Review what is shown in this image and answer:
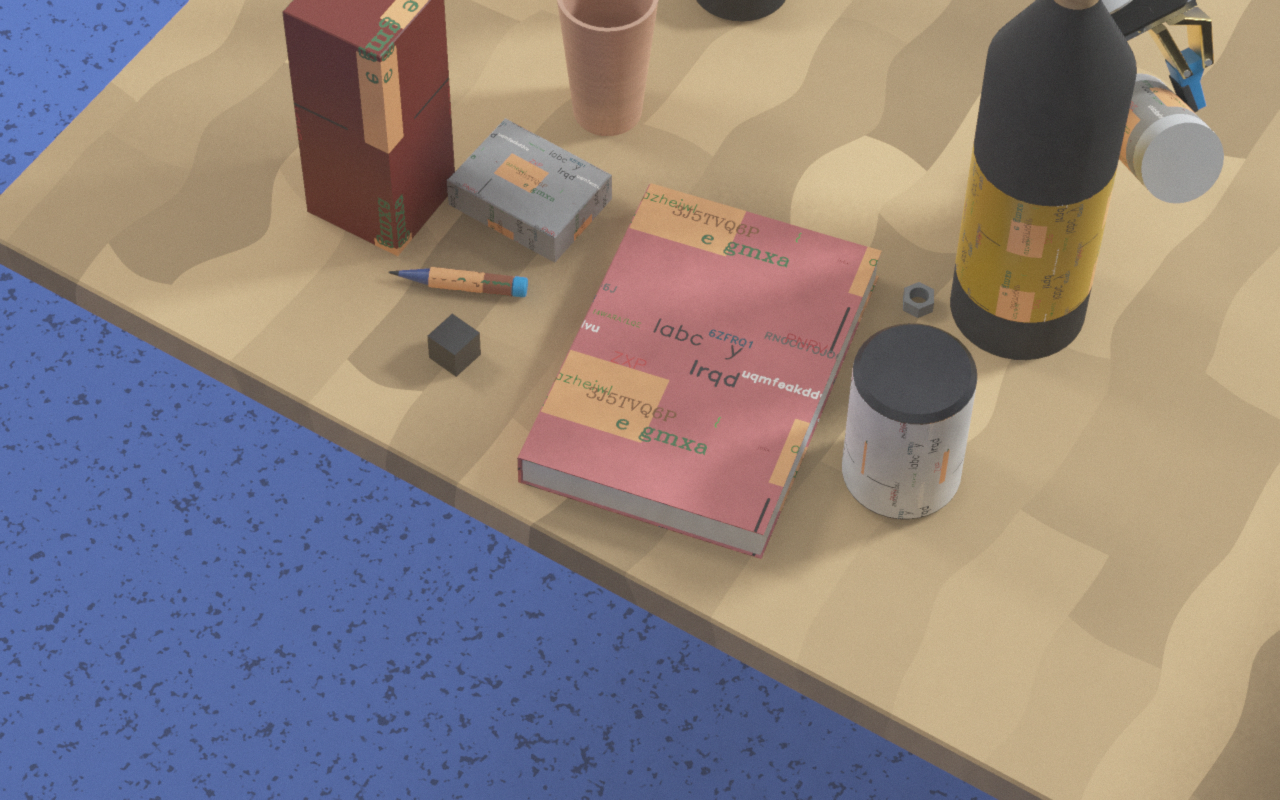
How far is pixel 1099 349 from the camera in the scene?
1950 millimetres

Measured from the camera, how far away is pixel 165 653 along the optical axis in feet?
8.46

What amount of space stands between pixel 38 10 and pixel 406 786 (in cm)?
95.1

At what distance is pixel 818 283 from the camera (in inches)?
76.55

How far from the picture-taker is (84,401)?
8.955ft

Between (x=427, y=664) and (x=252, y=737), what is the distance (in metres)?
0.16

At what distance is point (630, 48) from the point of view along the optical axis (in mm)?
1974

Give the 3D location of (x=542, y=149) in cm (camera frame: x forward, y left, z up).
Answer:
(200.9, 6.4, 16.5)

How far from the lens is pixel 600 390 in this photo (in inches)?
74.55

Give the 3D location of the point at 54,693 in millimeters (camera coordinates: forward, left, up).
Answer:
(2554, 491, -246)

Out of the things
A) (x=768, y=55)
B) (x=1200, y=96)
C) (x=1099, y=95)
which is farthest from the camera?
(x=768, y=55)

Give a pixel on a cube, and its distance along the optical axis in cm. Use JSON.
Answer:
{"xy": [454, 345], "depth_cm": 191.8}

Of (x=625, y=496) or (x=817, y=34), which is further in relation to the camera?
(x=817, y=34)

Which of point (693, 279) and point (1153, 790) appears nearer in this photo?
point (1153, 790)

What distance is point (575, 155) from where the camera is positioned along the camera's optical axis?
2.04 m

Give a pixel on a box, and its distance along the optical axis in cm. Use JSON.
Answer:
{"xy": [529, 190], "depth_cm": 198.8}

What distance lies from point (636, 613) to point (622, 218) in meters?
0.67

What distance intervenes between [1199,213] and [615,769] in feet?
2.51

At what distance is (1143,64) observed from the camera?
2093 millimetres
